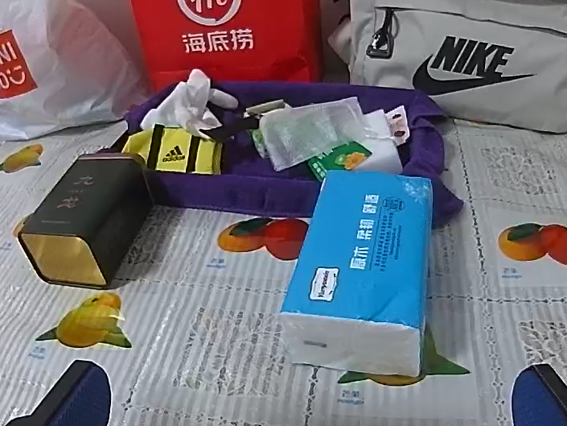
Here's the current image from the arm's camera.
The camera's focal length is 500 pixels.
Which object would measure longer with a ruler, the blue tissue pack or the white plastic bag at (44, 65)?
The white plastic bag.
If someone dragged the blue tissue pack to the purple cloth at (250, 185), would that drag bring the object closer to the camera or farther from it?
Farther.
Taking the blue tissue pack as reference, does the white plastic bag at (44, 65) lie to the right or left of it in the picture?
Left.
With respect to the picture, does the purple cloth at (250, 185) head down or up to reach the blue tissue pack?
Down.
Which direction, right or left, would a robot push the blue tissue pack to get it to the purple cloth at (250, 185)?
Left.
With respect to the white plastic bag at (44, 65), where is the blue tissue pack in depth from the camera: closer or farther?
Closer.
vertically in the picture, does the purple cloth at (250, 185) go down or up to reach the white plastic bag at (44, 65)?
Up.
